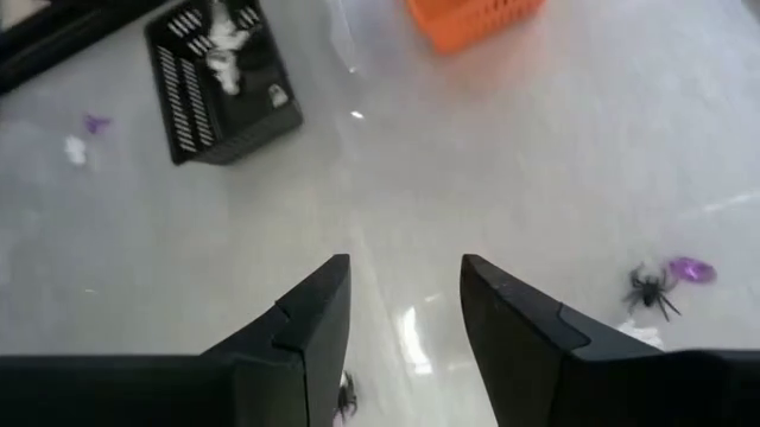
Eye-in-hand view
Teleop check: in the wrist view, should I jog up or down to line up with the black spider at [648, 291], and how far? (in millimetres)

down: 75 millimeters

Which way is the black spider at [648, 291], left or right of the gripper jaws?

right

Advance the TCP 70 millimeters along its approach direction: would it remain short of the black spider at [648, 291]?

yes

